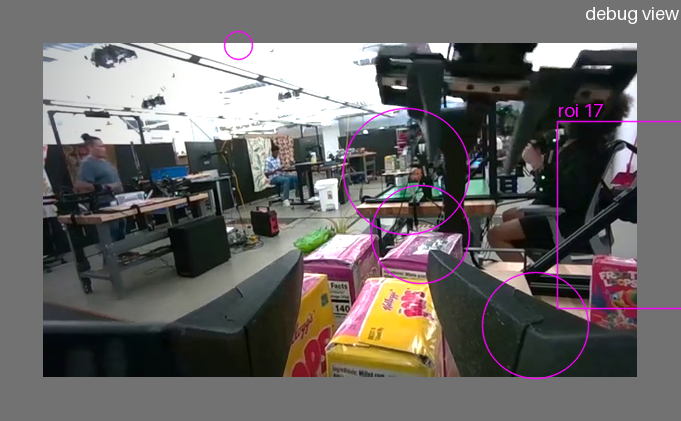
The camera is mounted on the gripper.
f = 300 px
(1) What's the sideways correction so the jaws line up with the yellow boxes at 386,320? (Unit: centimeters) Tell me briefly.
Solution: 1.0 cm to the right, approximately.
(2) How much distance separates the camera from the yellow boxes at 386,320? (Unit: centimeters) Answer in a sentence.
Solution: It's 13.1 cm away.
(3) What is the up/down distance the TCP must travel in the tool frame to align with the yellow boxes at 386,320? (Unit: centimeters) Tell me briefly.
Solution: Roughly 3.4 cm down.
